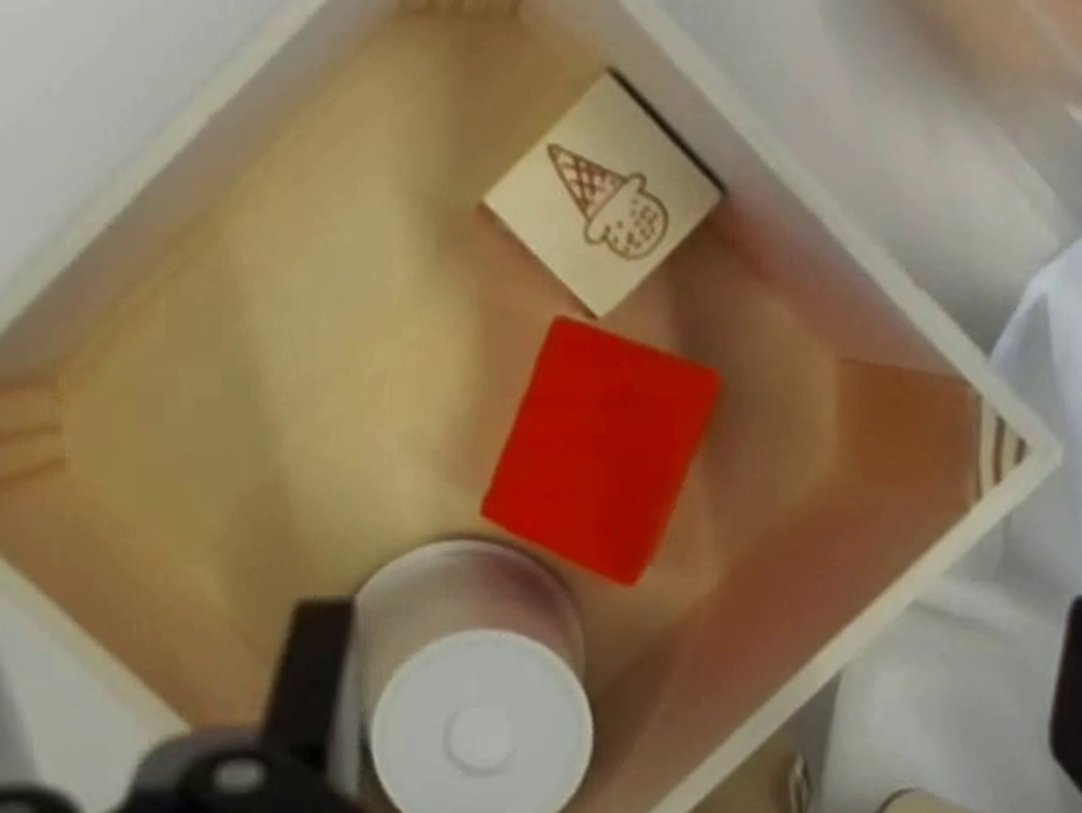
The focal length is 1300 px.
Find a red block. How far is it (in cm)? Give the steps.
Pixel: (598, 449)
Endpoints: (558, 557), (642, 342)
Size in pixels = √((642 - 558)² + (557 - 342)²) = 231 px
Actual size ≈ 4.1 cm
Depth = focal length × actual size / size in pixels = 1300 × 4.1 / 231 = 23.1 cm
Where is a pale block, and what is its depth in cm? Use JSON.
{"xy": [602, 196], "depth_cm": 22.5}
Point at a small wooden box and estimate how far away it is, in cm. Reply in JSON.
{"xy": [203, 371], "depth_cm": 25.7}
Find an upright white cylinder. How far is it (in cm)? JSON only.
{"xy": [478, 735], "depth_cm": 21.9}
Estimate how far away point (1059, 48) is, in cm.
19.8
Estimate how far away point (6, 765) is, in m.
0.268
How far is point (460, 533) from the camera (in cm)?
26.3
